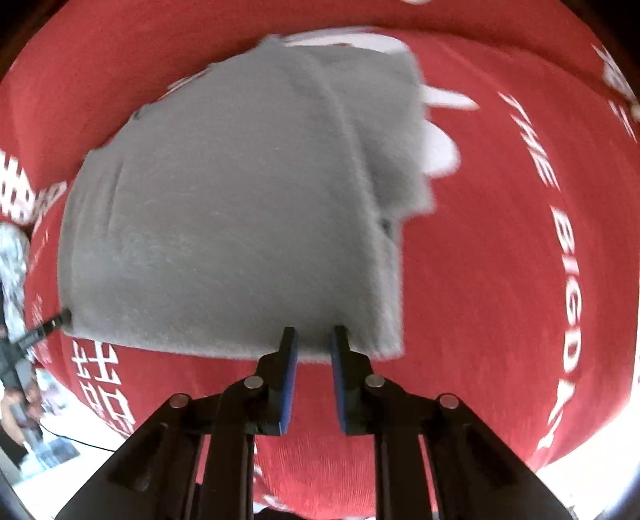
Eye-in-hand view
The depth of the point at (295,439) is 114 millimetres.
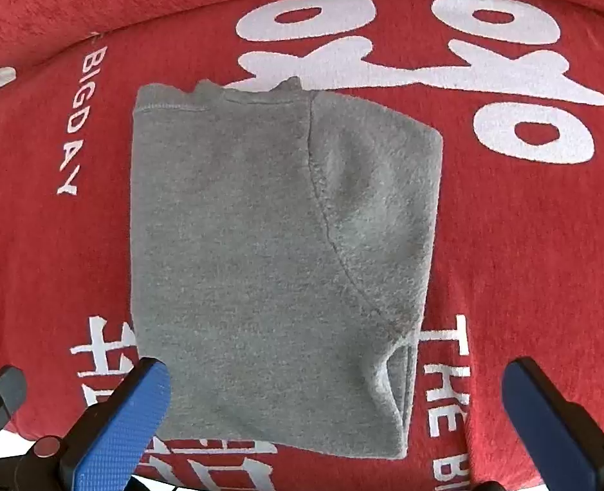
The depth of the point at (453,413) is 275 millimetres.
